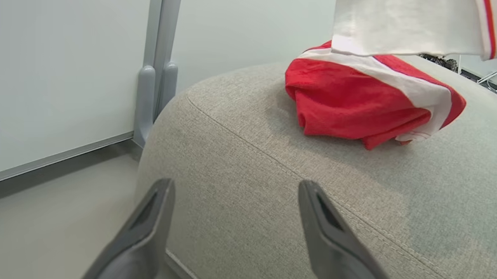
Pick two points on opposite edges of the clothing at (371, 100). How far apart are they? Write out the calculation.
True size ≈ 19.1 cm
Edges: (285, 80), (453, 119)
Apparent size = √((453 - 285)² + (119 - 80)²) = 172 px
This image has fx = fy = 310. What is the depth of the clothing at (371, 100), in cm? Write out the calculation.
Distance = focal length · true size / apparent size = 310 · 19.1 / 172 = 34.4 cm
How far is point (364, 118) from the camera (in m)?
0.32
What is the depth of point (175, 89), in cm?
74.5
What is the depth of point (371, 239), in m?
0.29
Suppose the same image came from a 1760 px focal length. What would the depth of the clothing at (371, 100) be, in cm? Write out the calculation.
Distance = focal length · true size / apparent size = 1760 · 19.1 / 172 = 195.4 cm
